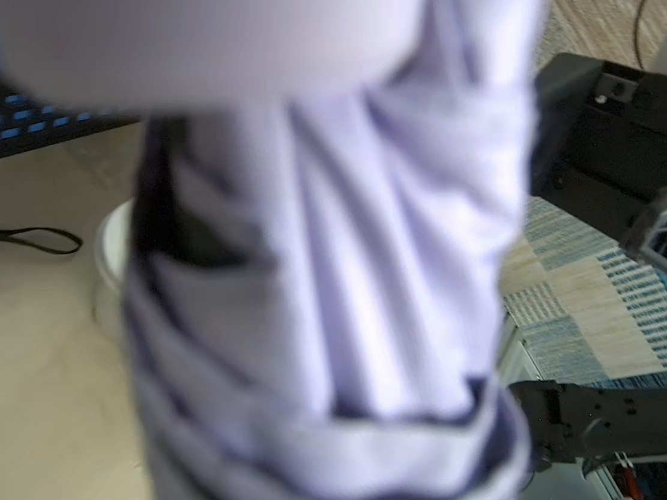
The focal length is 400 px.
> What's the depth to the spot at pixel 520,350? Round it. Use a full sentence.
From where the picture was taken, the spot at pixel 520,350 is about 79 cm away.
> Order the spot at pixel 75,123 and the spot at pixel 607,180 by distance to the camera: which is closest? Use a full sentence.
The spot at pixel 75,123 and the spot at pixel 607,180 differ in depth, and the closer of them is the spot at pixel 607,180.
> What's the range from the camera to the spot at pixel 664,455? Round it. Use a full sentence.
In camera coordinates, the spot at pixel 664,455 has a depth of 44 cm.
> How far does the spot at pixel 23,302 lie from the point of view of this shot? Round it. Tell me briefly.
The spot at pixel 23,302 sits 30 cm from the camera.
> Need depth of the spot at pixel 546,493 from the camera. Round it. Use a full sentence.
The range from the camera to the spot at pixel 546,493 is 65 cm.
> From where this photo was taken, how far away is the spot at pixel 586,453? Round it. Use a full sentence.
Looking through the camera, the spot at pixel 586,453 is about 46 cm away.
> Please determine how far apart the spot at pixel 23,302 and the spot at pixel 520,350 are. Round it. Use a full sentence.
The direct distance between the spot at pixel 23,302 and the spot at pixel 520,350 works out to 78 cm.
